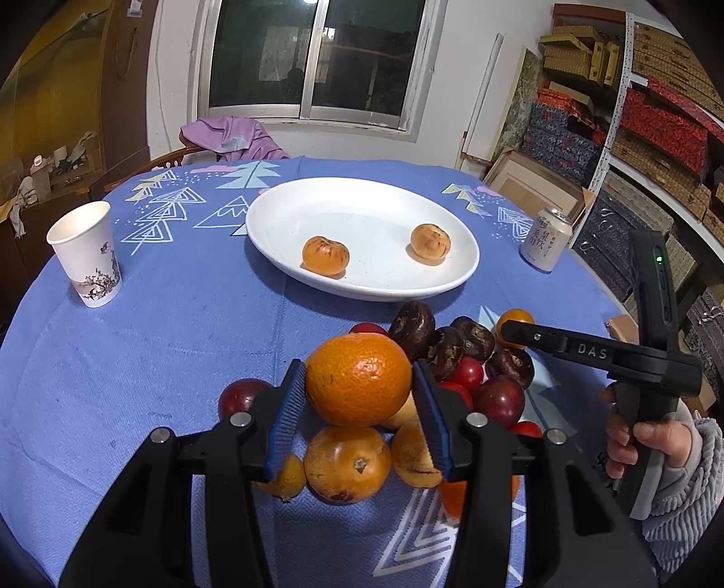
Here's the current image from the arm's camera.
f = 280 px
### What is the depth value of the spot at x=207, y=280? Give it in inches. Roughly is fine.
9 inches

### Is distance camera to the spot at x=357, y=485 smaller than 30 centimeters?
yes

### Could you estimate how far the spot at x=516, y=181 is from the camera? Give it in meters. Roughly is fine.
1.22 meters

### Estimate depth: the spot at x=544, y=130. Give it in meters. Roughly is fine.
1.10 meters

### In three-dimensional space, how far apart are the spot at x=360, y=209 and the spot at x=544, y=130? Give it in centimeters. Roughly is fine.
152 centimeters

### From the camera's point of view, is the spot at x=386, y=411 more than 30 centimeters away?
no

